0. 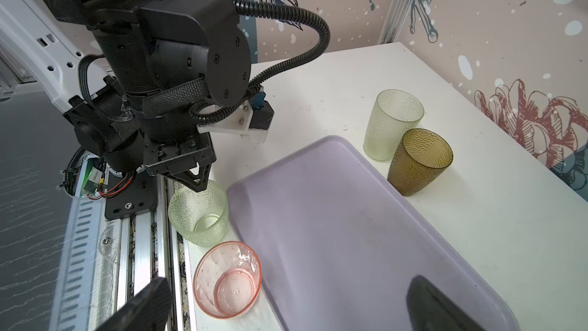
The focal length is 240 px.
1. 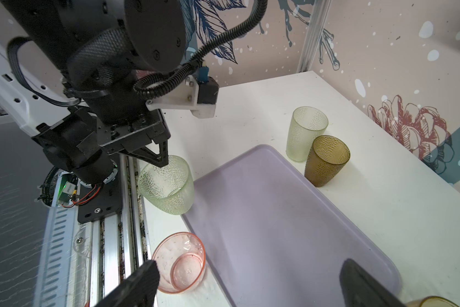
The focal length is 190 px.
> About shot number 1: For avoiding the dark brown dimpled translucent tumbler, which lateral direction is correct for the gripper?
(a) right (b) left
b
